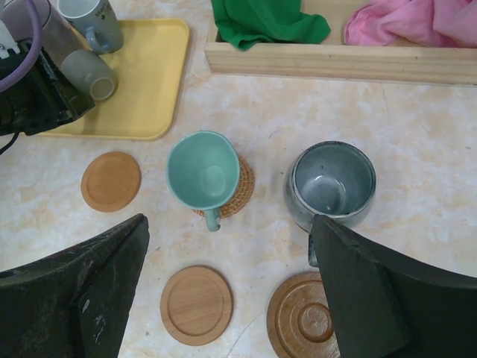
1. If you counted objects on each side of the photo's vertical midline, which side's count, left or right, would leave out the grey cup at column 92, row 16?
right
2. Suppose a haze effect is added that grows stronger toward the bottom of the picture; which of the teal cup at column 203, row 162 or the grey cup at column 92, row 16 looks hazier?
the teal cup
